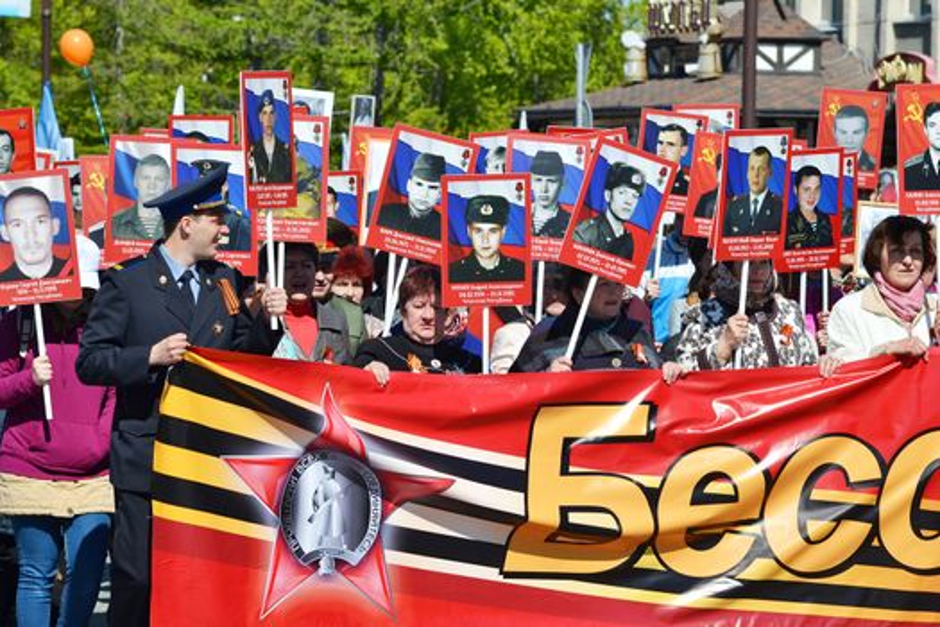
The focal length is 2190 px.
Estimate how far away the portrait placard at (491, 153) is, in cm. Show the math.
Edge pixels: (488, 132), (488, 174)
Physical span ≈ 25.2 cm
Span in pixels = 174 − 132 = 42 px
Distance from the camera = focal length × physical span ÷ span in pixels = 2190 × 25.2 ÷ 42 = 1314.0 cm
